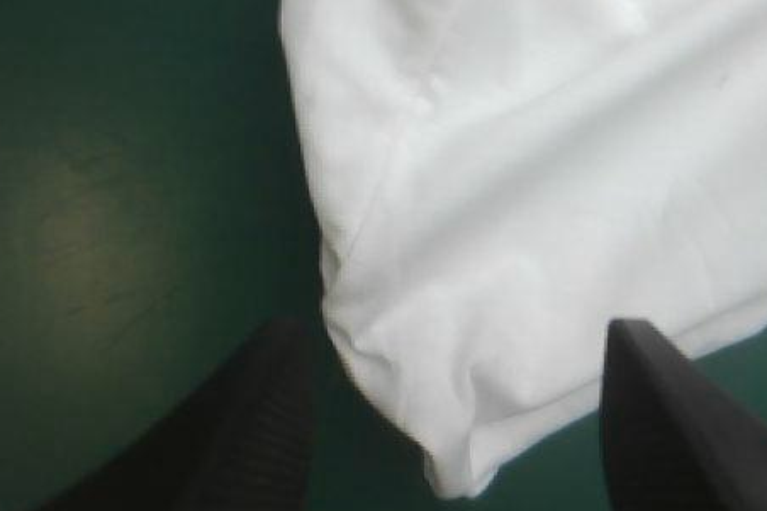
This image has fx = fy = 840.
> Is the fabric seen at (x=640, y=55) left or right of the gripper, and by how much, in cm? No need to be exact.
right 6 centimetres
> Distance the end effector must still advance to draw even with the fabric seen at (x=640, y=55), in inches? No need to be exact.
around 6 inches
